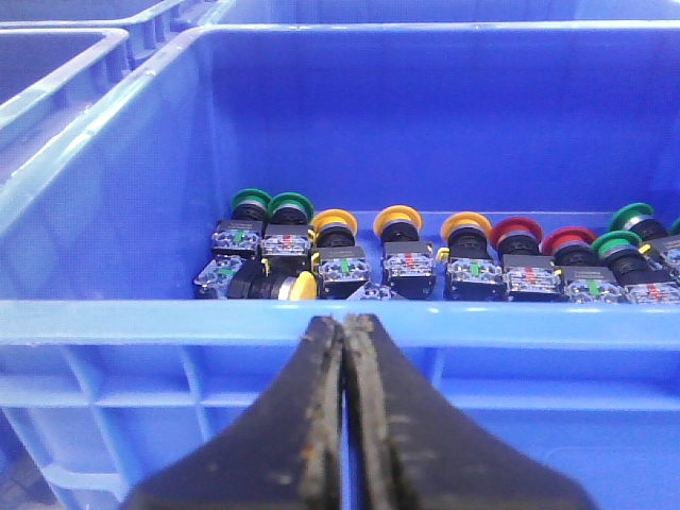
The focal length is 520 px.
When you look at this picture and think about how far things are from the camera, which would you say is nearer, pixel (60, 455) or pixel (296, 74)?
Pixel (60, 455).

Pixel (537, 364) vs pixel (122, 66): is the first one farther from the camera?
No.

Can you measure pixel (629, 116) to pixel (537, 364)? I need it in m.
0.339 metres.

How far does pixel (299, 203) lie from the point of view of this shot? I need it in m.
0.425 metres.

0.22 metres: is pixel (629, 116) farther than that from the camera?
Yes.

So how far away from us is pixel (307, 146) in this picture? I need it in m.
0.432 metres.

